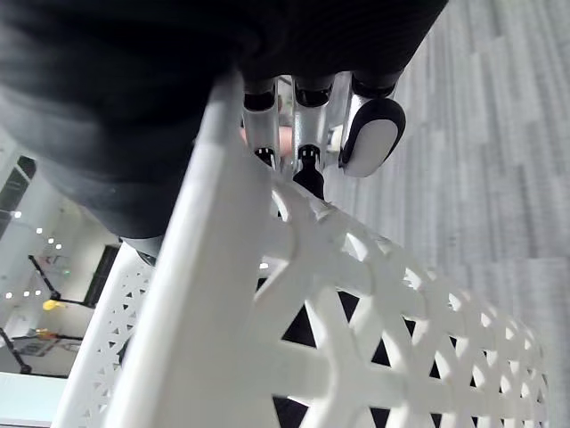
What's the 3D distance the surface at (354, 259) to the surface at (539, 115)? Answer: 75.2cm
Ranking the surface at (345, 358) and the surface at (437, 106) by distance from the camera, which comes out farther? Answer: The surface at (437, 106)
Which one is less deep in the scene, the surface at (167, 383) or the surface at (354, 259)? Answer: The surface at (167, 383)
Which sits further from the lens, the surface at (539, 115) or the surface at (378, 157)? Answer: The surface at (539, 115)
